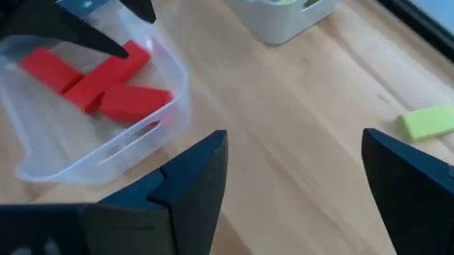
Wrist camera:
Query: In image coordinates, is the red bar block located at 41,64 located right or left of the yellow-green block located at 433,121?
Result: Left
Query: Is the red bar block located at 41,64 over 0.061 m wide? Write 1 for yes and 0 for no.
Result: 0
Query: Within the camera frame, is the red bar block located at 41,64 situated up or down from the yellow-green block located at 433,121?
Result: Up
